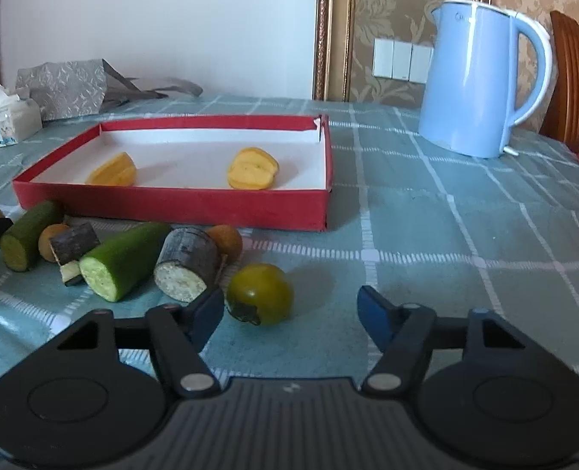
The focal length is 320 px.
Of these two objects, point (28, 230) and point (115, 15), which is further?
point (115, 15)

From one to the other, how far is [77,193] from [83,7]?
0.900 meters

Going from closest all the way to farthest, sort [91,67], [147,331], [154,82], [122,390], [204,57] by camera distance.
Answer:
[122,390] → [147,331] → [91,67] → [154,82] → [204,57]

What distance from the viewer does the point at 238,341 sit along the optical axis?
0.160 m

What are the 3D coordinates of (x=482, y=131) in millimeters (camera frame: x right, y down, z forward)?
(281, -145, 384)

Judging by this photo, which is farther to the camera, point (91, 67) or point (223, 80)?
point (223, 80)

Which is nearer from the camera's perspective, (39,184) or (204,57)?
(39,184)

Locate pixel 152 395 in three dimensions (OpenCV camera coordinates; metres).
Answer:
(-0.026, 0.031, 0.051)

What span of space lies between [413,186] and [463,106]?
193 millimetres

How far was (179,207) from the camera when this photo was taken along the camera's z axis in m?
0.229

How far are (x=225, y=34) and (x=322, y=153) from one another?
1.904ft

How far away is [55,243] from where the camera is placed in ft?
0.548

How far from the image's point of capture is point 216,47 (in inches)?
28.05

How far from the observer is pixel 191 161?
33.6cm

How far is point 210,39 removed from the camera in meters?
0.700

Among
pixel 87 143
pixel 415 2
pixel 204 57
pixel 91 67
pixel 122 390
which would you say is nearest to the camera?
pixel 122 390

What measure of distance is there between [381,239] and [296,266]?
0.236 feet

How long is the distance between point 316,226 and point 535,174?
1.241ft

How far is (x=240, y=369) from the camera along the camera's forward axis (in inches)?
5.78

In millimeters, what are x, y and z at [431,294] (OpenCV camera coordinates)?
(90, 39, 189)

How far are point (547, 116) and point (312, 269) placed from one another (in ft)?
2.864

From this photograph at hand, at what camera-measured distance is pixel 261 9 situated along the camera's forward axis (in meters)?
0.647

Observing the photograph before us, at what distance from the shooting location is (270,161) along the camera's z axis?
0.930 ft
